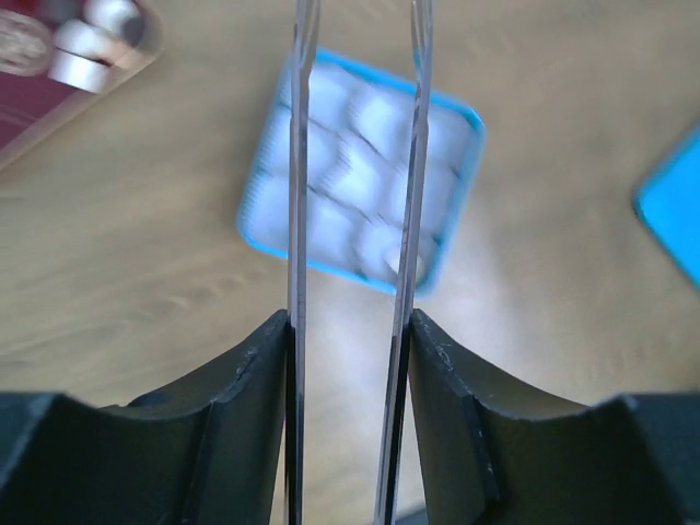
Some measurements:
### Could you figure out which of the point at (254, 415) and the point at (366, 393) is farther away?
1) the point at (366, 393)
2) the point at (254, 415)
1)

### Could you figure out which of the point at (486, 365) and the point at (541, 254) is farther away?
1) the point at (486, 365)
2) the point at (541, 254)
2)

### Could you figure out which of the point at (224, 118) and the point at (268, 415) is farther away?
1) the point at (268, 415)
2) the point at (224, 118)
2)

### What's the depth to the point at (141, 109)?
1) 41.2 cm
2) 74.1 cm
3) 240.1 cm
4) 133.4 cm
1)

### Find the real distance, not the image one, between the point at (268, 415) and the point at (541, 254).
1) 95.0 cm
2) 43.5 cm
2)

